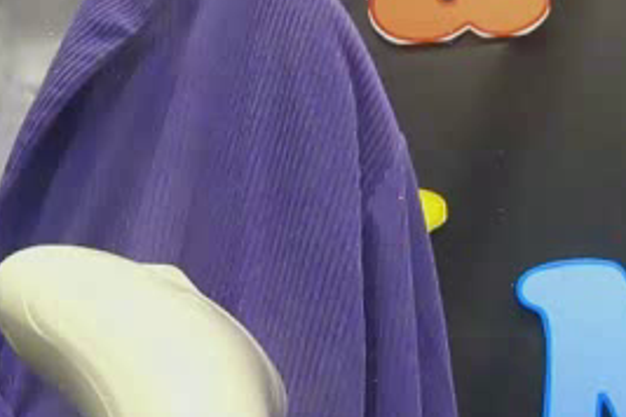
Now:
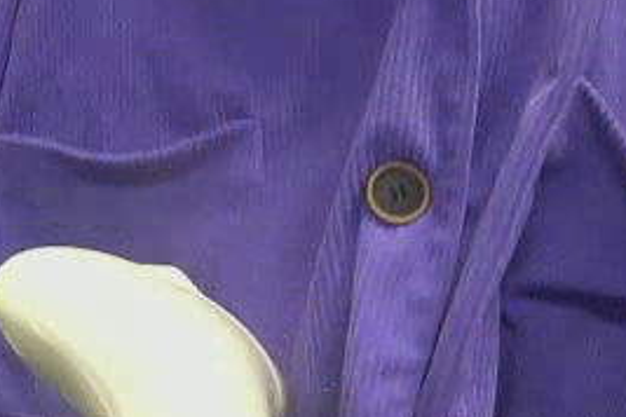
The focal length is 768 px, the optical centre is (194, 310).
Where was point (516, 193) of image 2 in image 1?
out of view
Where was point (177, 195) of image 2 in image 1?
out of view
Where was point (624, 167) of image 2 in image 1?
out of view
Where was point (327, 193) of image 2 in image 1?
out of view
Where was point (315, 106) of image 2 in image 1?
out of view
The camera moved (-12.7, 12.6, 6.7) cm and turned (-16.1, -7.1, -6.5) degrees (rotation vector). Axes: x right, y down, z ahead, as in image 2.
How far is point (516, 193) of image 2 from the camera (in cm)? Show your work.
Same point in image 1: out of view, so can't triangulate
Depth ≈ 20.8 cm
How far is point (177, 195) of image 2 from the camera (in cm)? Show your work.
Same point in image 1: out of view, so can't triangulate
Depth ≈ 29.4 cm
